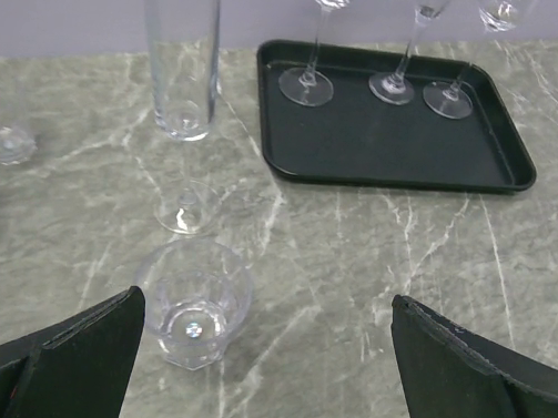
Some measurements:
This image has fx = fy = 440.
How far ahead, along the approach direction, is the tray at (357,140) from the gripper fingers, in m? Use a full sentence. Along the gripper's pointing direction, the tray at (357,140) lies ahead of the fingertips by 0.372 m.
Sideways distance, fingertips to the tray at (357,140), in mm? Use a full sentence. Lining my fingers up with the tray at (357,140) takes a sideways move of 93 mm right.
